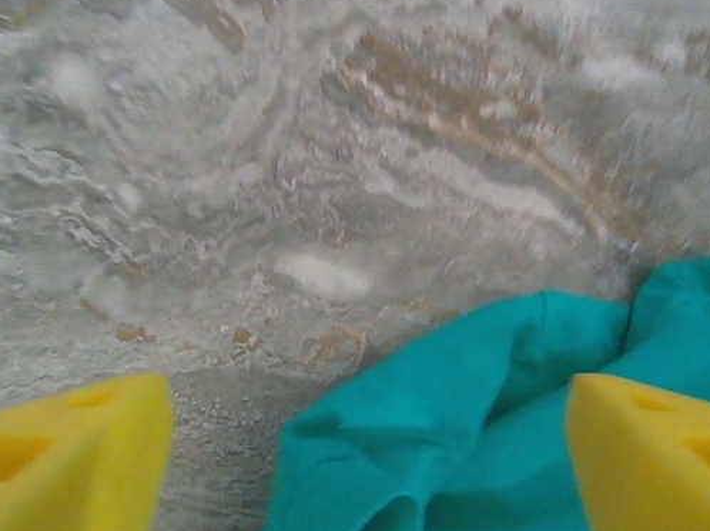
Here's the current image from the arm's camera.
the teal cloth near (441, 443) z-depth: 16 centimetres
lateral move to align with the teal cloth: Right: 2 centimetres
